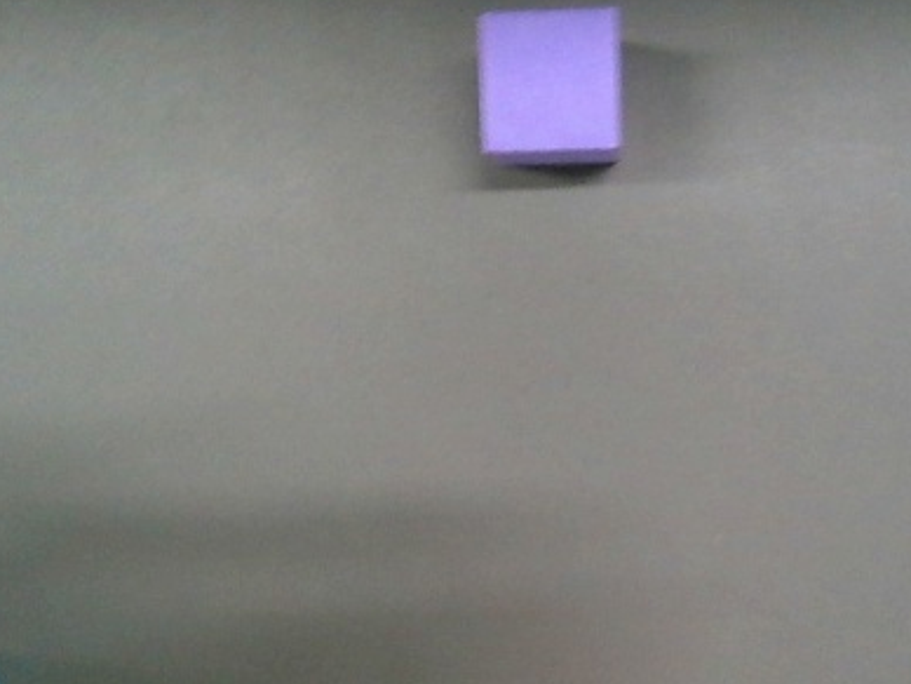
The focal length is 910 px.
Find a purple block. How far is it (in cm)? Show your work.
Pixel: (550, 64)
Opposite edges: (479, 88), (618, 85)
Apparent size = sqrt((618 - 479)^2 + (88 - 85)^2) = 139 px
Actual size: about 6.2 cm
Depth = focal length * actual size / apparent size = 910 * 6.2 / 139 = 40.6 cm
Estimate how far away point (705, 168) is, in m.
0.465
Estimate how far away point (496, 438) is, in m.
0.500
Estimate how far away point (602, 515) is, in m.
0.506
